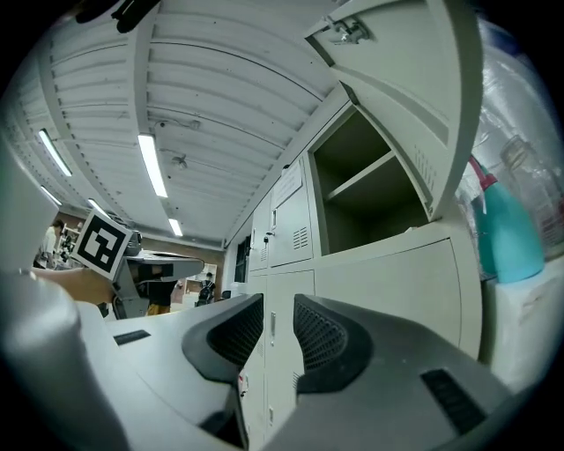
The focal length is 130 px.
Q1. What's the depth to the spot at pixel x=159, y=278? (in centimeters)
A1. 14.7 cm.

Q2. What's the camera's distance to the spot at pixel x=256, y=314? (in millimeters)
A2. 94 mm.

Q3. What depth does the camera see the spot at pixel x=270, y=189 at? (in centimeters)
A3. 198.5 cm.

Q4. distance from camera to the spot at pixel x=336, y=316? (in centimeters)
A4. 6.5 cm.

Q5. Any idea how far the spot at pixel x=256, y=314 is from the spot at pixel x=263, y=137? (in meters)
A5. 1.797 m.

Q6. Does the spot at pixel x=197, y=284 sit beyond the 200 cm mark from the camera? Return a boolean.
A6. True

